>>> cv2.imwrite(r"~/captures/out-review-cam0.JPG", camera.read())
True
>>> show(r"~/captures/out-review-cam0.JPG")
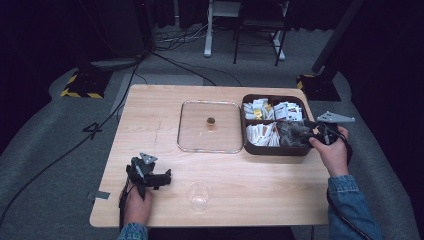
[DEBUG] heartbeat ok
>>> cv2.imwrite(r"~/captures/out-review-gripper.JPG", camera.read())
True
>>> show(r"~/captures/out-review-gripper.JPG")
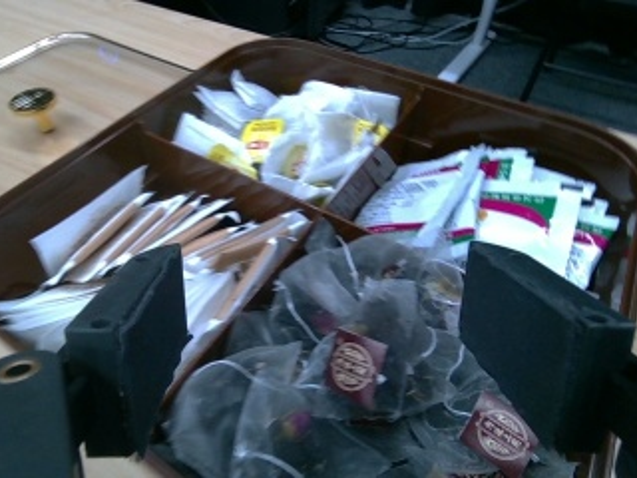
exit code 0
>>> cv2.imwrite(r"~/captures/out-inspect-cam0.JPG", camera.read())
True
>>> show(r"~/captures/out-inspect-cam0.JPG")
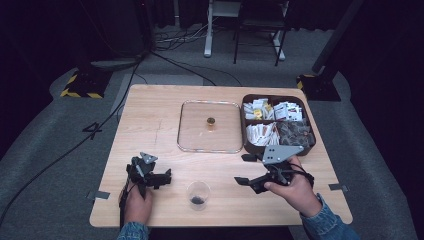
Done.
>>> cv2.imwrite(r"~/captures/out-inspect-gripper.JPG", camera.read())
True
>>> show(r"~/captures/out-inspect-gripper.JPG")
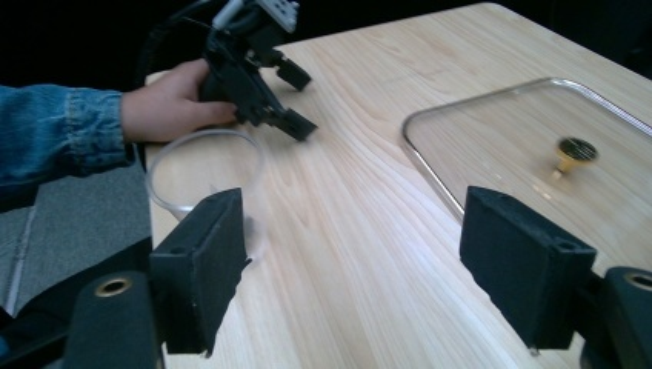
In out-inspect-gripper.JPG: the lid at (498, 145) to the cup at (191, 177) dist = 31.3 centimetres
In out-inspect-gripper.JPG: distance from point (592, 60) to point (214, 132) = 50.6 centimetres
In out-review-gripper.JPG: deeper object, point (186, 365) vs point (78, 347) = point (186, 365)
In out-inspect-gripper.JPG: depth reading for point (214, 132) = 35.5 centimetres
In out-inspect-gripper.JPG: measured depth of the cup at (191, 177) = 32.4 centimetres
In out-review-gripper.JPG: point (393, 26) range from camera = 198.4 centimetres
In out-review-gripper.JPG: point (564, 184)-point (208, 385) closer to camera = point (208, 385)
